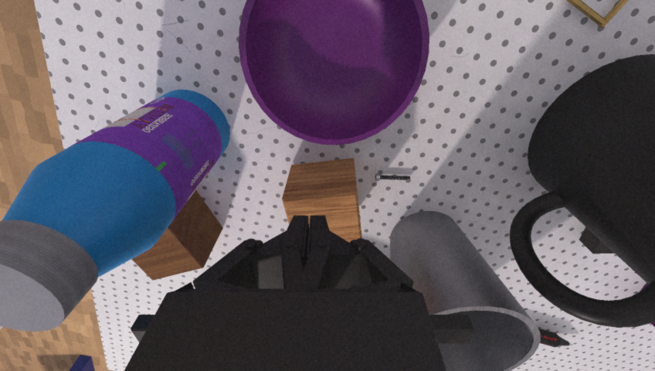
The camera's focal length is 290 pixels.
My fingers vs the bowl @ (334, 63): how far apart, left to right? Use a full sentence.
The left-right offset of the bowl @ (334, 63) with respect to the end effector is 1.1 centimetres to the right.

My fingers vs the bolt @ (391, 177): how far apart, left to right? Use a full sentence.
The left-right offset of the bolt @ (391, 177) with respect to the end effector is 4.8 centimetres to the right.

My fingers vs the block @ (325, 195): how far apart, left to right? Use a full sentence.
The left-right offset of the block @ (325, 195) with respect to the end effector is 0.7 centimetres to the right.

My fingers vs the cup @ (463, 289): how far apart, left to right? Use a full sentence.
The left-right offset of the cup @ (463, 289) with respect to the end effector is 7.2 centimetres to the right.

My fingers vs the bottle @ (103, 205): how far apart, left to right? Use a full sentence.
The left-right offset of the bottle @ (103, 205) with respect to the end effector is 6.0 centimetres to the left.

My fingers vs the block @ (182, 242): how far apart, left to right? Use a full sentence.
The left-right offset of the block @ (182, 242) with respect to the end effector is 7.7 centimetres to the left.

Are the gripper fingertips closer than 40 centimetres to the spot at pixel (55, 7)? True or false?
true

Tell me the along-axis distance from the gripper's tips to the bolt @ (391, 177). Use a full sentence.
The approach depth from the fingertips to the bolt @ (391, 177) is about 5.4 centimetres.

